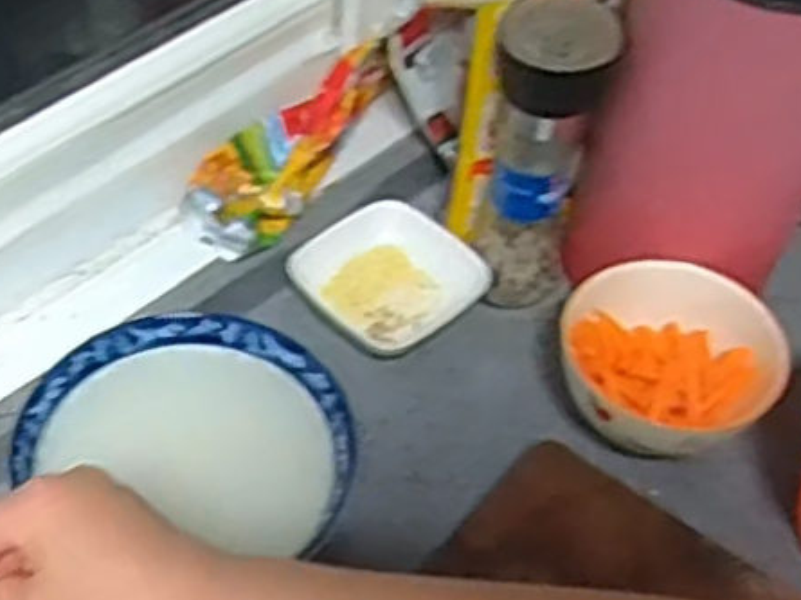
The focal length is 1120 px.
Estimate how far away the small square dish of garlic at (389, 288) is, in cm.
70.1
